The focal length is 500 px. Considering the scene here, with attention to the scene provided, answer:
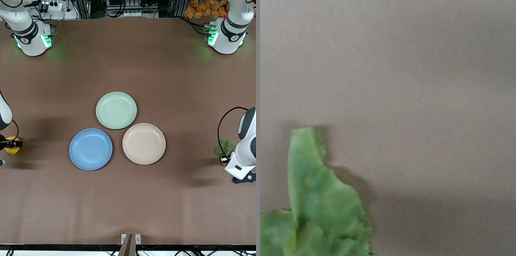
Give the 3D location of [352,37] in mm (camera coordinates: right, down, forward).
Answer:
(-17, -43, 232)

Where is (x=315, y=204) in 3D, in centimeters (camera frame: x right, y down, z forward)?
(-3.6, 3.7, 24.1)

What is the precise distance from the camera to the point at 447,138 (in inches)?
9.53

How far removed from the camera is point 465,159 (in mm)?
244

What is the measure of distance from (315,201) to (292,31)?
0.274 ft

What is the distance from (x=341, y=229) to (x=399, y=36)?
97 millimetres

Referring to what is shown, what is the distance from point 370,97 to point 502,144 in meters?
0.065

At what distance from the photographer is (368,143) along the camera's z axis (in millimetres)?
244

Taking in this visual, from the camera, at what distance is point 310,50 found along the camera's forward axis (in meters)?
0.234

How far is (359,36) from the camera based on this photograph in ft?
0.760

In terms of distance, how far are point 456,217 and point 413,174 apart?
1.19 inches

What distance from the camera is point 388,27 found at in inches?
9.07

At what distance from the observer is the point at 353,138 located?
0.798ft

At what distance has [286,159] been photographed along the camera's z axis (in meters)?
0.247

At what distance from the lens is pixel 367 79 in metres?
0.236

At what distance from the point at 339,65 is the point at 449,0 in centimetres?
5.8

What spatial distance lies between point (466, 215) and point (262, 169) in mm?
104

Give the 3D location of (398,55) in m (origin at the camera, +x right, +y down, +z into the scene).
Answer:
(0.004, -0.034, 0.233)
